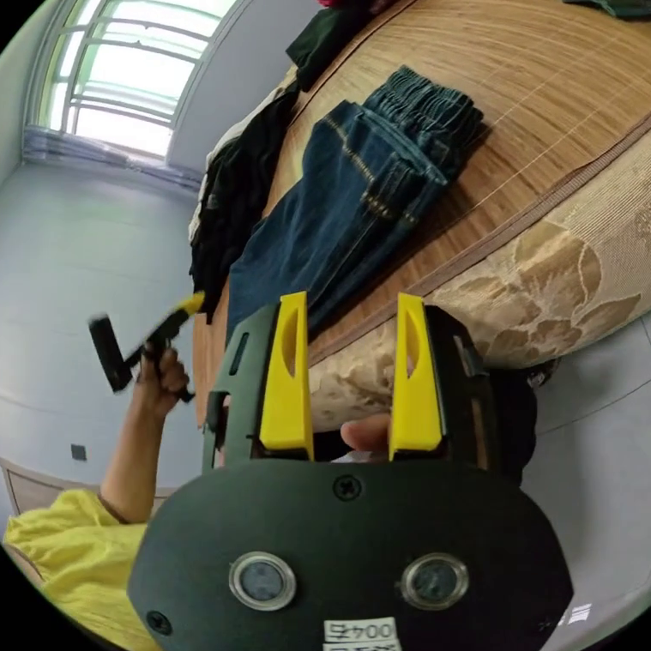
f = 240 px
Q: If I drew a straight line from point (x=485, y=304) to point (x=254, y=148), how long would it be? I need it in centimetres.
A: 72.4
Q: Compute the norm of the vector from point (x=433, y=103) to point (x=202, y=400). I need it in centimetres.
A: 109.7
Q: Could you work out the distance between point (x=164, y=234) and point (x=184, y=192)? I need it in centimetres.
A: 51.8
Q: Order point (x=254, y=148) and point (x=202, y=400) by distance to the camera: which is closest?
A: point (x=254, y=148)
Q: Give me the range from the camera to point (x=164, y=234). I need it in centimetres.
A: 175.4
